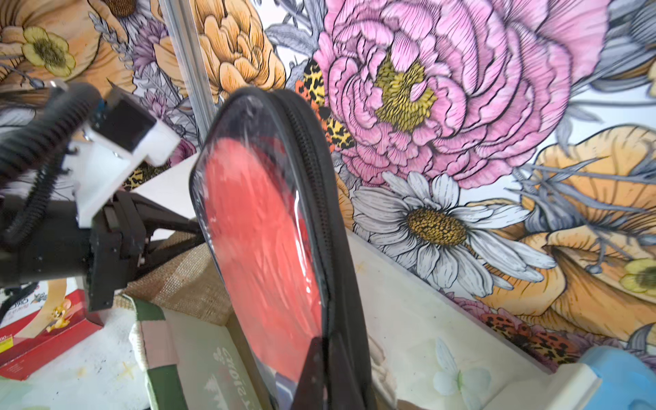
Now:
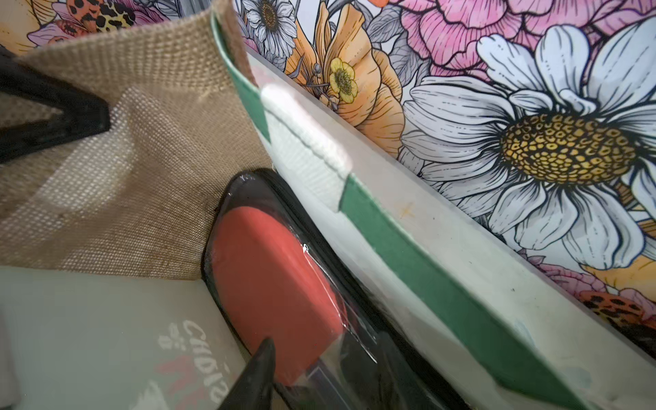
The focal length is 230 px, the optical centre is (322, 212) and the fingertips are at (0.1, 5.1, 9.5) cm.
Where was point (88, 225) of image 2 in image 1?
[189, 286]
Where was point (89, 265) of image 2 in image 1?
[181, 308]
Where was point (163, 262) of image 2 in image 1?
[208, 311]
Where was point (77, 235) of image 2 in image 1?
[183, 291]
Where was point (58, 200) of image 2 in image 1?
[182, 273]
